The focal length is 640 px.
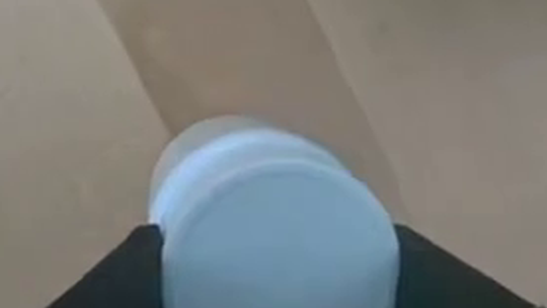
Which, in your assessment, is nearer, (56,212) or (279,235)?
(279,235)

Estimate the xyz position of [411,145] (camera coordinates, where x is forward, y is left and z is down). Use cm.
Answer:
(16.7, -3.5, -0.2)

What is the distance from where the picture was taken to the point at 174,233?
8.7 centimetres

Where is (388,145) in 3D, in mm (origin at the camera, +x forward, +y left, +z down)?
(166, -29, -2)

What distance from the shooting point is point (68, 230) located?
0.501 ft

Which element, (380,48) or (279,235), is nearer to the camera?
(279,235)

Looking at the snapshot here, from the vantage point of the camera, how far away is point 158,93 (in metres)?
0.156

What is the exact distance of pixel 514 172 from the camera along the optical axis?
17.2 cm

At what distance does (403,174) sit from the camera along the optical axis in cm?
16.7

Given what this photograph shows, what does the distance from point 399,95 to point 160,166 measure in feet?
0.207

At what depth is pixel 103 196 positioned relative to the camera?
15.4 centimetres

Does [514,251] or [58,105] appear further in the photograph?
[514,251]

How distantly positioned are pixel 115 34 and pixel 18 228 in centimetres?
5.3

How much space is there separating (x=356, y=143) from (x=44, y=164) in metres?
0.078

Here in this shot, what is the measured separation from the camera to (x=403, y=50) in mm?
166

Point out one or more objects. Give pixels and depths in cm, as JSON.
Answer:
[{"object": "pill bottle", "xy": [273, 273], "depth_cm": 8.8}]

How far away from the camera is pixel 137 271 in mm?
83

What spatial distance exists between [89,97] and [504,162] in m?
0.107
